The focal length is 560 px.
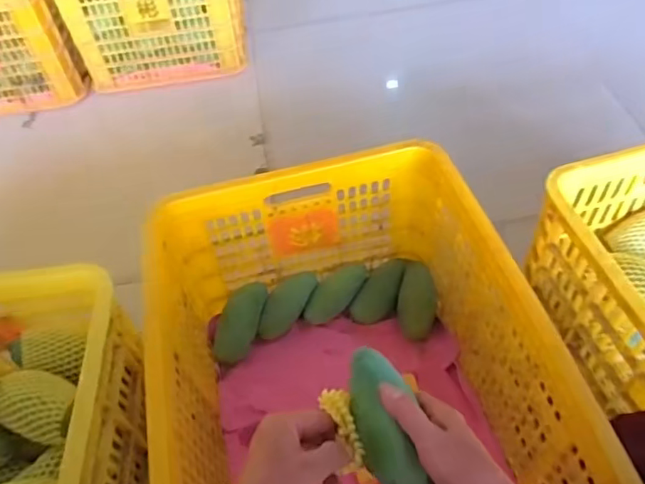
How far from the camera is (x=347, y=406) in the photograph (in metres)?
0.46

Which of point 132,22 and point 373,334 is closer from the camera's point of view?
point 373,334

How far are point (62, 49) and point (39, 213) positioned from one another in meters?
0.41

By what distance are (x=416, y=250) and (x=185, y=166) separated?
85.1 centimetres

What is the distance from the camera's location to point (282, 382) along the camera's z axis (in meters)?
0.85

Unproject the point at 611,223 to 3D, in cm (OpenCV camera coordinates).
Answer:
(42.4, -2.8, 81.6)

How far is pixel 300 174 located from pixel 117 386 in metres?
0.36

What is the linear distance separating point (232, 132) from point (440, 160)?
0.87 meters

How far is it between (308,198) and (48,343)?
389mm

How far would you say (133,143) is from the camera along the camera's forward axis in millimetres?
1491

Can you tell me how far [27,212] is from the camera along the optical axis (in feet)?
4.59

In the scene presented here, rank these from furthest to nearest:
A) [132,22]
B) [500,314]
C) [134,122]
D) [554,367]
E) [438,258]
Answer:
[134,122] → [132,22] → [438,258] → [500,314] → [554,367]

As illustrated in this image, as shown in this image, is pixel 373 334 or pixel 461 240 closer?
pixel 461 240

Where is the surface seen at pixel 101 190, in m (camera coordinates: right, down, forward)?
(-0.597, -0.139, 1.505)

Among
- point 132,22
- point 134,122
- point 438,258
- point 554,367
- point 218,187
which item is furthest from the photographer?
point 134,122

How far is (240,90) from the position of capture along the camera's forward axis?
1.43 meters

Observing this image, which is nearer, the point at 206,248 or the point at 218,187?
the point at 218,187

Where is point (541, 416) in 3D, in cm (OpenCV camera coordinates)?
(24.4, 19.4, 62.2)

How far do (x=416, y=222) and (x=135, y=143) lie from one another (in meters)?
0.93

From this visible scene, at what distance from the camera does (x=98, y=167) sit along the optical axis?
147.9 cm

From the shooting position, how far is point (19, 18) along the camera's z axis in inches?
47.76

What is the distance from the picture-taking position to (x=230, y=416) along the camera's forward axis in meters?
0.81

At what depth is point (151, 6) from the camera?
126.0cm
